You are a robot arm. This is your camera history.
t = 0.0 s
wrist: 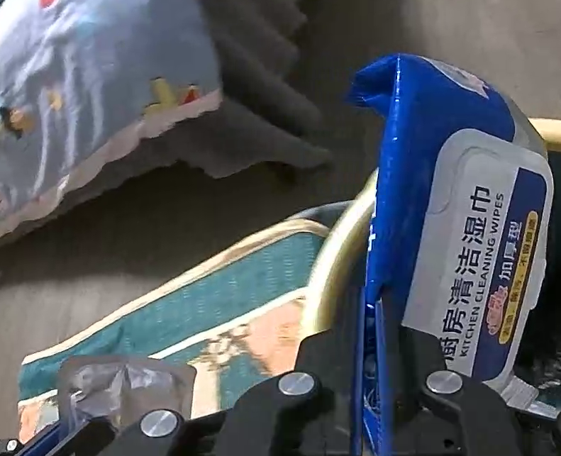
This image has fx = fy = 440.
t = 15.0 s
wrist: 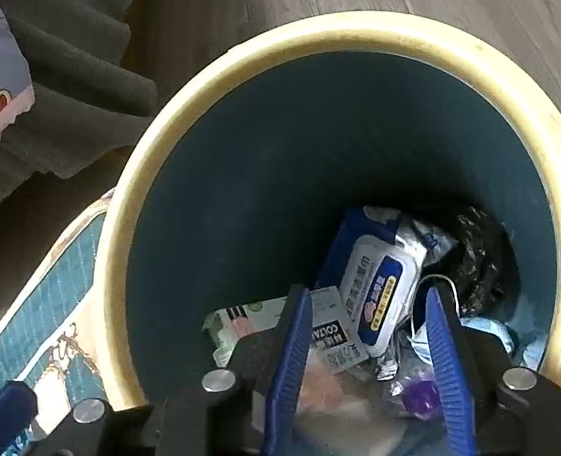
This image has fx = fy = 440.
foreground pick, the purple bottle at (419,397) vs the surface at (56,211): The purple bottle at (419,397).
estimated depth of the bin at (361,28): 197 mm.
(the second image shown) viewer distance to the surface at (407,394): 331 mm.
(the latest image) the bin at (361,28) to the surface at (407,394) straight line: 279 mm.
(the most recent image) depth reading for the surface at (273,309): 326 mm.
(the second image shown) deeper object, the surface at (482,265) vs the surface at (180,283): The surface at (482,265).
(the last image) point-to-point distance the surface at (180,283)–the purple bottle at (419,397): 206 mm.
